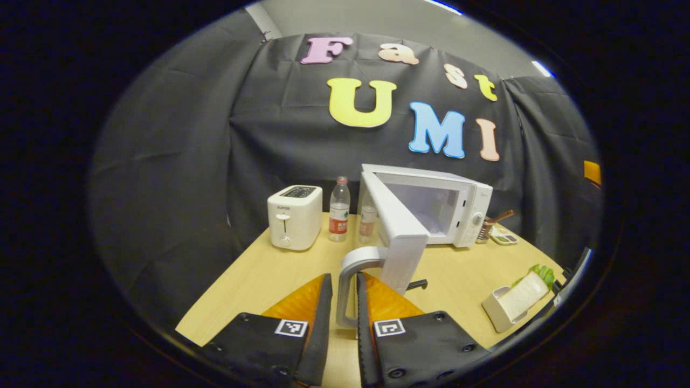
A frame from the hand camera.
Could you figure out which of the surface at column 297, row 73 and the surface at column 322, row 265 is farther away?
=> The surface at column 297, row 73.
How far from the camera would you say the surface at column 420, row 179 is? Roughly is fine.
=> 45 cm.
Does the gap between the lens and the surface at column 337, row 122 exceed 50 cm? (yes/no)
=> Yes.
